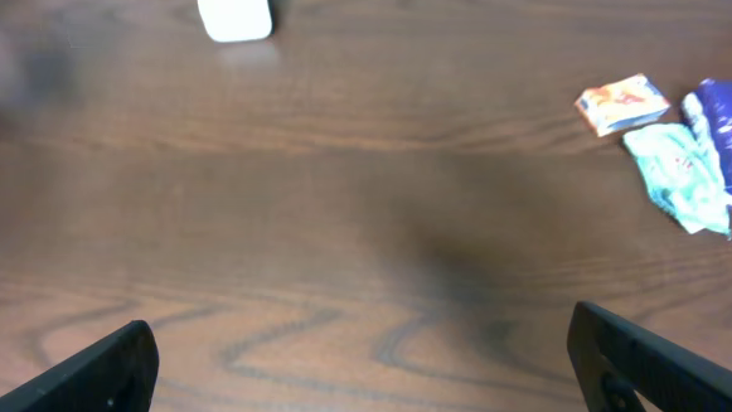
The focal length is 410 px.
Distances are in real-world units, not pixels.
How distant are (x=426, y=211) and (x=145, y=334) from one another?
350 mm

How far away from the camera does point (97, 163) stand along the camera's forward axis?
46.5cm

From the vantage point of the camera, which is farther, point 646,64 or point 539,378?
point 646,64

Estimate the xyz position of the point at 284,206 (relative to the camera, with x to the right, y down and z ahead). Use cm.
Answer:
(-8.7, 0.0, 42.9)

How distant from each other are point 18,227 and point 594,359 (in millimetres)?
546

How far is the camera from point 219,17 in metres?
0.513

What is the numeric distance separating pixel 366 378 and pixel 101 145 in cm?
40.7

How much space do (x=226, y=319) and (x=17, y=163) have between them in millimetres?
341

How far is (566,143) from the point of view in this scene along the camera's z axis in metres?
0.453

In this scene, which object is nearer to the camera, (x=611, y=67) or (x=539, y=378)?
(x=539, y=378)

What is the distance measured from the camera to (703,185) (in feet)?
1.241

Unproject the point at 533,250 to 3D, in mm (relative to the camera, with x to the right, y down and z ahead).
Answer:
(160, 42, 397)

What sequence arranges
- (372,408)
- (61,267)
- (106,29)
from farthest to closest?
1. (106,29)
2. (61,267)
3. (372,408)

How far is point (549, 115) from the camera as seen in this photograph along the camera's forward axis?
1.548 ft

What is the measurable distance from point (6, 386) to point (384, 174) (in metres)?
0.403

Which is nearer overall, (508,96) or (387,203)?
(387,203)

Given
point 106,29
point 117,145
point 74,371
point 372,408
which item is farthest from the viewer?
point 106,29

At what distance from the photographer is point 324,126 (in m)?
0.476

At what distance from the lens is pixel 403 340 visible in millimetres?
362

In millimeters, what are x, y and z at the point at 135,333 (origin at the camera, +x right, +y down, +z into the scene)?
(-49, 27, 85)

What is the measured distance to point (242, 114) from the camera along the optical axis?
0.490m

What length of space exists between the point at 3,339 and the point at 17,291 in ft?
0.152

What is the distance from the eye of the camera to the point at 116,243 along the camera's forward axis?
41.5 cm
